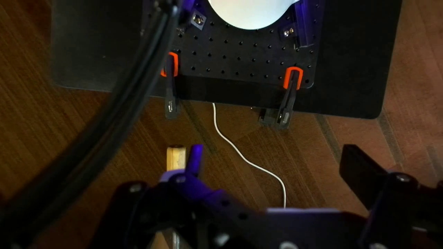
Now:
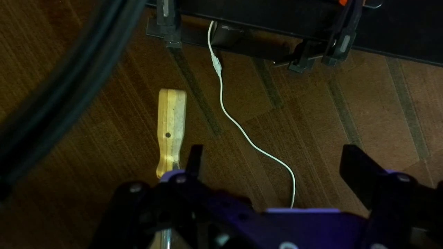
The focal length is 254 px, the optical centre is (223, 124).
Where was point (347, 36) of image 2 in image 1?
[287, 113]
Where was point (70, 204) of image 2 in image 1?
[85, 223]
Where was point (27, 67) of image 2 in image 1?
[43, 104]
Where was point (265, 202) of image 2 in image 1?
[260, 210]
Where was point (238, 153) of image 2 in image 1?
[233, 167]
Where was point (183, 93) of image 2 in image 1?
[184, 149]
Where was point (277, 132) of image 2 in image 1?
[266, 147]
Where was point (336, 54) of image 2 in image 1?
[282, 123]
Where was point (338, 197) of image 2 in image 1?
[325, 202]
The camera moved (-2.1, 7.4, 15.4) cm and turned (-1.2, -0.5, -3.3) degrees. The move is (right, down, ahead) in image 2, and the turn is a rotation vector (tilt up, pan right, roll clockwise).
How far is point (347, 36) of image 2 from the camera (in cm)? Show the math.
Match in image 1: (287, 113)
Lens distortion: small
Without the rotation = (287, 113) rotated by (1.2, 0.5, 3.3) degrees = (290, 111)
Parallax in y = 111 − 36 = 75 px
Pixels from centre = 111 − 124 = -13 px
Depth = (focal length × move down − pixels from centre × move ahead) / parallax = (254 × 7.4 − (-13) × 15.4) / 75 = (1879.6 − (-200.2)) / 75 = 2079.8 / 75 = 27.7 cm
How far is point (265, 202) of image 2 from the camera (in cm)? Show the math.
Match in image 1: (260, 210)
Lens distortion: small
Without the rotation = (260, 210) rotated by (1.2, 0.5, 3.3) degrees = (257, 206)
Parallax in x = 257 − 265 = -8 px, too small to triangulate
Depth ≈ 133.0 cm
